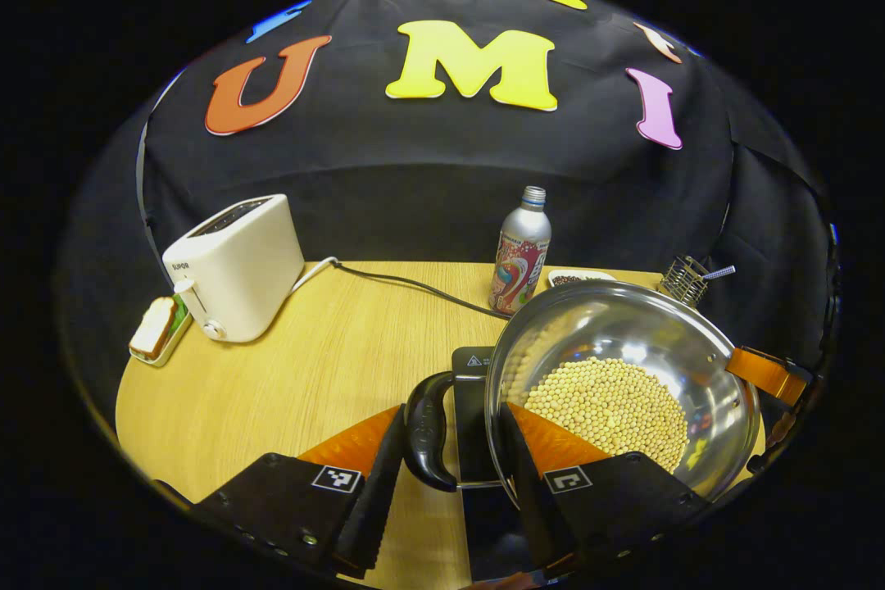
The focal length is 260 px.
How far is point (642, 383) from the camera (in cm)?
19.5
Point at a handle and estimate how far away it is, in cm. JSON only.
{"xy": [424, 410], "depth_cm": 12.7}
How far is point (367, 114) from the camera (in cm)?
33.0
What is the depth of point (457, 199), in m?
0.465
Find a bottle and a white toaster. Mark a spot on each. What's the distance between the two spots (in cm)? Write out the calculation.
Bottle: at (526, 224), depth: about 27.7 cm
White toaster: at (242, 252), depth: about 20.7 cm
Difference in the image plane: about 31.2 cm
Depth difference = 27.7 - 20.7 = 7.0 cm
Straight-line distance = sqrt(difference in the image plane^2 + depth difference^2) = sqrt(31.2^2 + 7.0^2) = 32.0 cm
